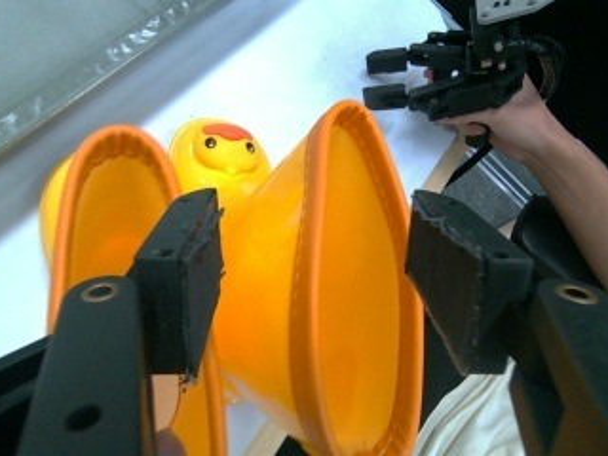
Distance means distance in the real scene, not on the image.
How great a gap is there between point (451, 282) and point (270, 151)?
29.6 cm

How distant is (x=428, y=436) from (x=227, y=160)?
32.7cm

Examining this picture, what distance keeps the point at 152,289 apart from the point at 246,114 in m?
0.31

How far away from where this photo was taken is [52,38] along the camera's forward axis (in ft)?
1.03

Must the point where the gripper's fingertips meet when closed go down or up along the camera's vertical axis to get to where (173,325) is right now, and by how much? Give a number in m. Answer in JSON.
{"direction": "down", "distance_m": 0.024}

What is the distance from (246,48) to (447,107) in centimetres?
19.1

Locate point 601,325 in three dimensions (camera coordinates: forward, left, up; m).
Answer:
(0.065, -0.046, -0.015)

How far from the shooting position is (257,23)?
0.40 metres

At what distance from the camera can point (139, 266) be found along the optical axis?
7.6 centimetres

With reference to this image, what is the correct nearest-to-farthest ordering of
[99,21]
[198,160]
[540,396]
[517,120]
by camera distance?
[540,396] < [198,160] < [99,21] < [517,120]

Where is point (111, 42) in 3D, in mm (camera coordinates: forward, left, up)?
(333, 160, 153)

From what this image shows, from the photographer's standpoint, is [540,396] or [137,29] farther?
[137,29]

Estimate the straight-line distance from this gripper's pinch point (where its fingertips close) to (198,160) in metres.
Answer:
0.20

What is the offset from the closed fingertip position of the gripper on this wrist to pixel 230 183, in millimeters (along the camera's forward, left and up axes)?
(183, 53, 27)

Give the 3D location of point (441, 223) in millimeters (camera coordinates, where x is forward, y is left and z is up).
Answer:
(93, -31, 1)

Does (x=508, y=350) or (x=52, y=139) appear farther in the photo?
(x=52, y=139)

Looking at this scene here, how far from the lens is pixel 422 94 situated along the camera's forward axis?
1.214 feet

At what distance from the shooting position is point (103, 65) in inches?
12.82

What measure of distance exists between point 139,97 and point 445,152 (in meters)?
0.31

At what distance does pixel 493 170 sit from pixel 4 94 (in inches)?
54.85

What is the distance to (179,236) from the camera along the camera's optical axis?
83mm

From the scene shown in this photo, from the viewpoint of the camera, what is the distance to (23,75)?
0.30 meters

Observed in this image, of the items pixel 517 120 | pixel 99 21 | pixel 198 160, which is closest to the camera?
pixel 198 160

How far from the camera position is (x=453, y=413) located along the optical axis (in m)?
0.42

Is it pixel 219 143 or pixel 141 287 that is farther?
pixel 219 143

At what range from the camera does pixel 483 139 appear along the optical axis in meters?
0.43

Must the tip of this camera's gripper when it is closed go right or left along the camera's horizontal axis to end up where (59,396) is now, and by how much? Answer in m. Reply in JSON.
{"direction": "left", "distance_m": 0.032}
